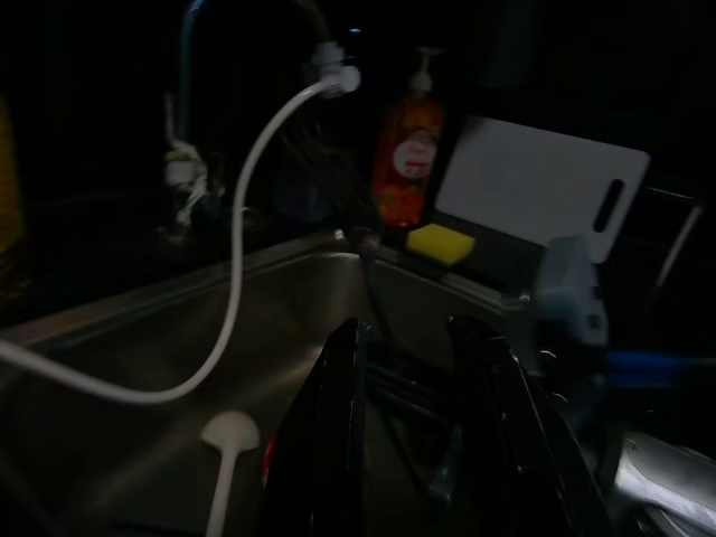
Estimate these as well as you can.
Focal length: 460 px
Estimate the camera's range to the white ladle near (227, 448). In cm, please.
~53.3 centimeters

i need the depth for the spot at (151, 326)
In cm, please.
~46.7 centimeters

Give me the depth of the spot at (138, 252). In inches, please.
~19.5 inches

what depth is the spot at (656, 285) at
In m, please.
~0.708 meters

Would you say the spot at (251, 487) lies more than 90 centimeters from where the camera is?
nope

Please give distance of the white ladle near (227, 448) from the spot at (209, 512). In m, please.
~0.079 meters

